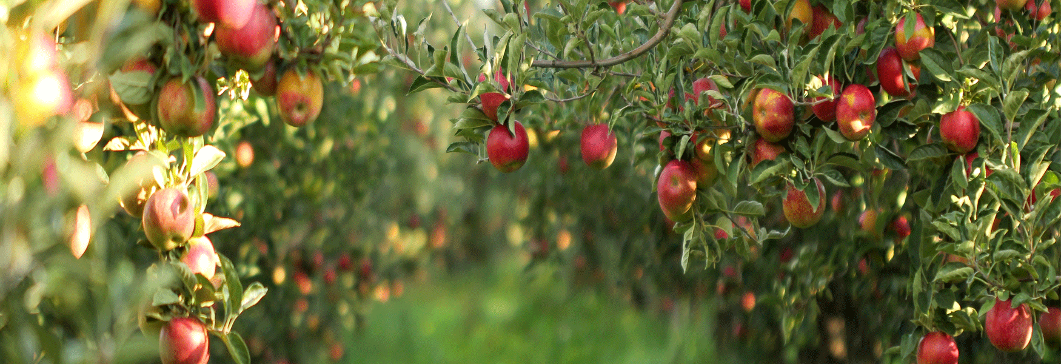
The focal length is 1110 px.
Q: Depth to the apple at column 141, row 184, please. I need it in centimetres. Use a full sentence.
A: The apple at column 141, row 184 lies at roughly 123.6 cm from the camera.
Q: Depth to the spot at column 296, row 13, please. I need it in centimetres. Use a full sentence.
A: The spot at column 296, row 13 lies at roughly 128.5 cm from the camera.
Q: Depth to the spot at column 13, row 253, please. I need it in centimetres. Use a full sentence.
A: The spot at column 13, row 253 lies at roughly 82.7 cm from the camera.
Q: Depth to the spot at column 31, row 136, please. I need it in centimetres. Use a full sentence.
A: The spot at column 31, row 136 lies at roughly 85.1 cm from the camera.
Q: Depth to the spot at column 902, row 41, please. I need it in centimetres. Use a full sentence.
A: The spot at column 902, row 41 lies at roughly 125.7 cm from the camera.
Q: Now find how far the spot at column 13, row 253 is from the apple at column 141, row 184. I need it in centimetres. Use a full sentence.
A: The straight-line distance between the apple at column 141, row 184 and the spot at column 13, row 253 is 41.4 cm.
